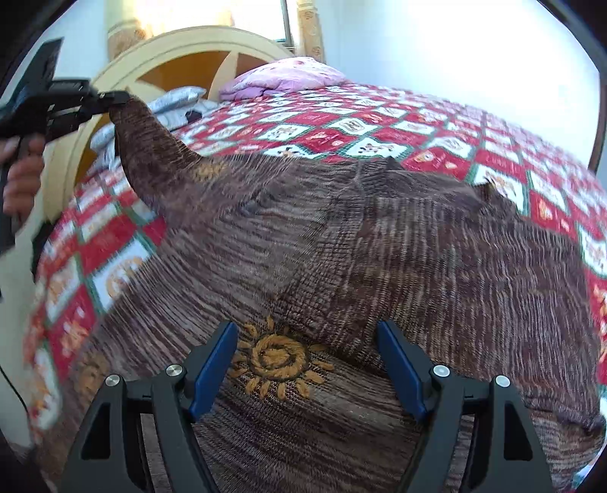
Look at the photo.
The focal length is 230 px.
Q: Would you say the brown sweater located at (x=379, y=247) sits under 10 centimeters away from the camera?
A: no
Q: Estimate how far from the lens the point at (x=254, y=176) is. Answer in cm.
A: 25.4
Q: Estimate the camera's range to the point at (x=247, y=247). Answer in cm.
A: 17.1
Q: For my depth test, please say which of the point at (x=428, y=153) and the point at (x=450, y=190) is the farther object.
A: point at (x=428, y=153)
Q: The point at (x=204, y=262) is how far from the camera in cm?
A: 16.7
Q: What's the distance from my viewpoint to the point at (x=360, y=110) in cm?
A: 47.5
Q: Please give distance of the brown sweater located at (x=379, y=247) from the point at (x=428, y=153). Answer in cm.
A: 22.4
Q: What depth does the camera see the point at (x=327, y=458) at in cm?
A: 7.3
